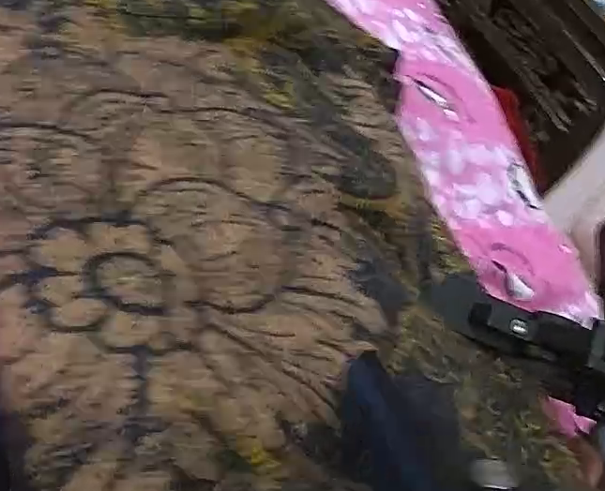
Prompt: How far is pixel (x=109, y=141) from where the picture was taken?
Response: 4.5 inches.

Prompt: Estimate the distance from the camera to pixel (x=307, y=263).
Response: 5.2 inches.

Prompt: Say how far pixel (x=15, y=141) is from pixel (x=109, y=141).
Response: 0.8 inches.

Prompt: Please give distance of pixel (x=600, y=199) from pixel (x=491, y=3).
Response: 24.2 inches.

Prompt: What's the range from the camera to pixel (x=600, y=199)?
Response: 26.7 inches.

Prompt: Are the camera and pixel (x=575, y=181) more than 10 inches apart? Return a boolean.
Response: True

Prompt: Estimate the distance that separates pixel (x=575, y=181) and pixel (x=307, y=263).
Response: 26.4 inches.

